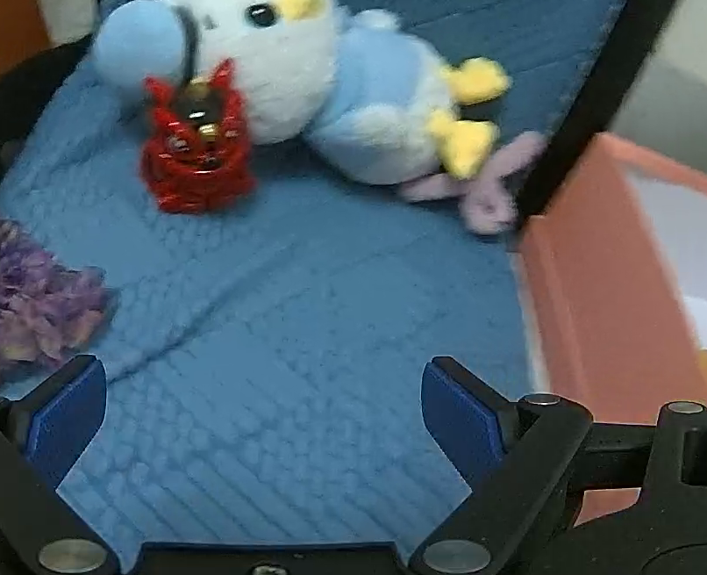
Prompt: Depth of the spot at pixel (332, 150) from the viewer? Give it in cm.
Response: The depth is 45.0 cm.

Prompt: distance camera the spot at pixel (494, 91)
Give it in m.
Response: About 0.470 m.

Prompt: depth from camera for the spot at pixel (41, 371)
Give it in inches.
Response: 11.8 in, roughly.

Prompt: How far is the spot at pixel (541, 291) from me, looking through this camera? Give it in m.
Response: 0.482 m from the camera.

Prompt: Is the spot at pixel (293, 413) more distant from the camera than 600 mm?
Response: no

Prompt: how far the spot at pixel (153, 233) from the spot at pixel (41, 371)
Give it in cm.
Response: ~12.7 cm

